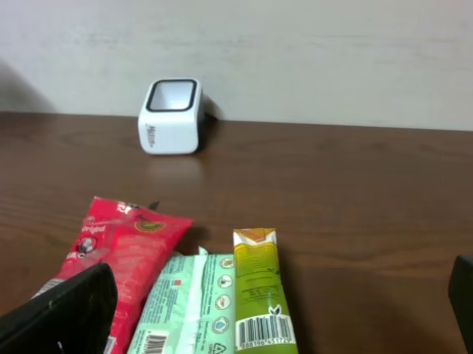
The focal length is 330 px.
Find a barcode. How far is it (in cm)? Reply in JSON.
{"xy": [262, 329], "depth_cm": 20.0}
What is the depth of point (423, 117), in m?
0.581
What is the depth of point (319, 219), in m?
0.381
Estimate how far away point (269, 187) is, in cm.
43.5
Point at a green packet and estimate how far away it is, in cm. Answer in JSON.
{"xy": [187, 316], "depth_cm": 24.9}
